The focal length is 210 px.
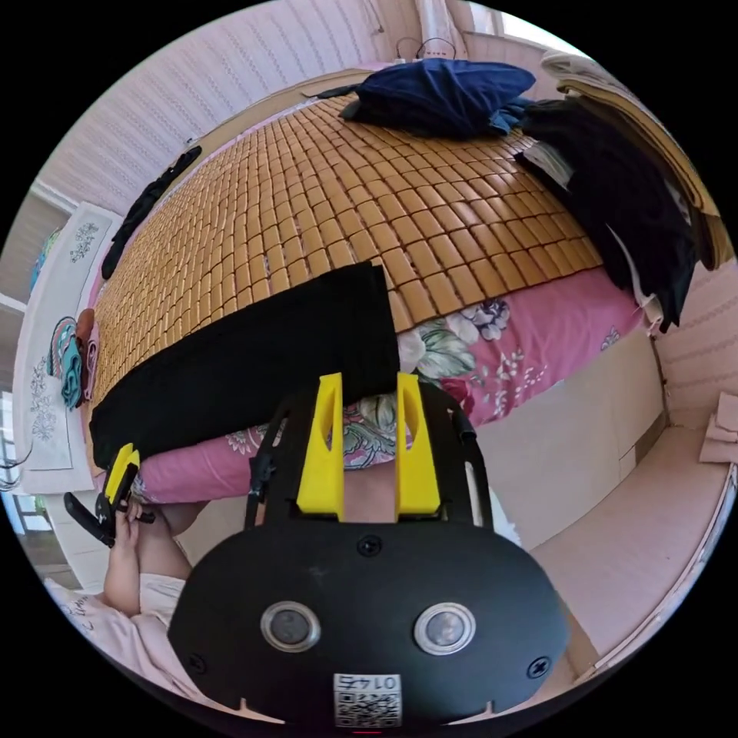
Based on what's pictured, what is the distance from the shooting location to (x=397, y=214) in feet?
0.65

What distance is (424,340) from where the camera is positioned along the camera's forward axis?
0.18 m

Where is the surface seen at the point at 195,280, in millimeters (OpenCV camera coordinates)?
(-277, -153, 253)

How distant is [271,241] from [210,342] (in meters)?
0.15

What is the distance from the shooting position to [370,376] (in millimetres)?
183

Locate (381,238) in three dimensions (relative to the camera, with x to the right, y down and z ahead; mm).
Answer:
(12, -144, 198)

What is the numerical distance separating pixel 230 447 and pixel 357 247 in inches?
10.38

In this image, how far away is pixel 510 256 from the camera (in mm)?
172

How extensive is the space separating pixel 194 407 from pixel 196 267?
0.761 feet

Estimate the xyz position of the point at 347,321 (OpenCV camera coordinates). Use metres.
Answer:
(-0.020, -0.050, 0.188)

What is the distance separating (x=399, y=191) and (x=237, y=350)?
0.26 m

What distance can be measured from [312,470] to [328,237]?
0.780 ft

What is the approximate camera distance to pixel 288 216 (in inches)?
8.91

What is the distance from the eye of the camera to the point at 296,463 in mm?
70

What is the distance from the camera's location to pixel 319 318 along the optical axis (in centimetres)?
19.2

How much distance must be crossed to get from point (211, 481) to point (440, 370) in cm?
31.8

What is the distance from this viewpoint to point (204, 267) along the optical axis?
251 mm

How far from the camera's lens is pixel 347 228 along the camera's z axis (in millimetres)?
206
